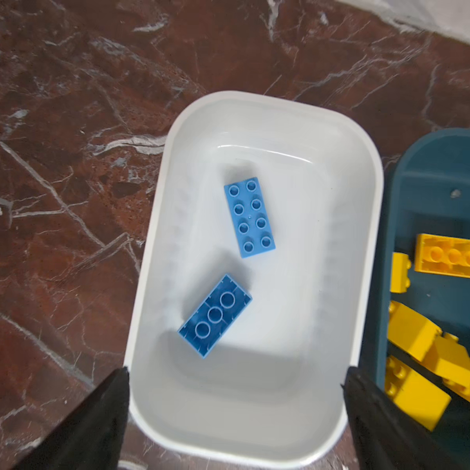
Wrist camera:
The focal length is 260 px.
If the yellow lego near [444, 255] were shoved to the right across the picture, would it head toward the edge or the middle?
The edge
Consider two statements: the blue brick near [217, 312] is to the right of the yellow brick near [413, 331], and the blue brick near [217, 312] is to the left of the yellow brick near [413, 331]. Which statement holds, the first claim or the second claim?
The second claim
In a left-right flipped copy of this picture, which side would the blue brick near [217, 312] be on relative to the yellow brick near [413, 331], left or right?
Right
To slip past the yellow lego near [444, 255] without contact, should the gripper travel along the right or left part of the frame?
Left
